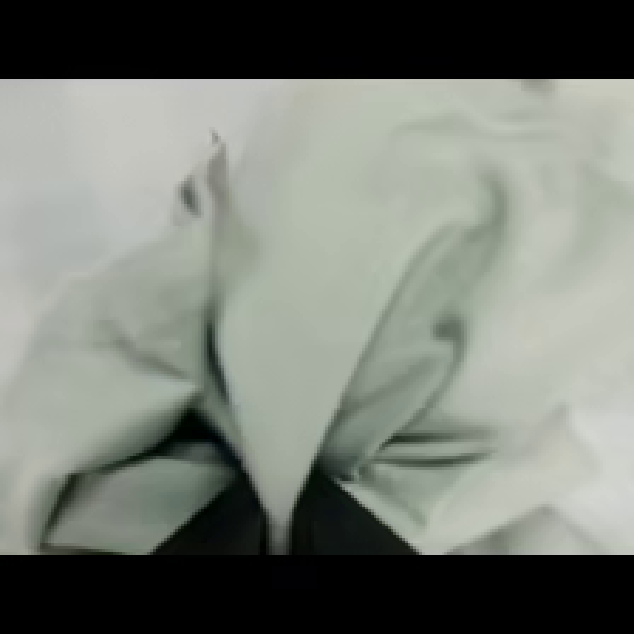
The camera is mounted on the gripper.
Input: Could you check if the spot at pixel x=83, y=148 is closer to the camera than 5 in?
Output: No
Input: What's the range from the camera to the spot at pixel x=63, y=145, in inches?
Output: Approximately 12.0 in
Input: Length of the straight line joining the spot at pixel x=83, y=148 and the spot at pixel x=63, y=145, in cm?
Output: Approximately 1.0 cm
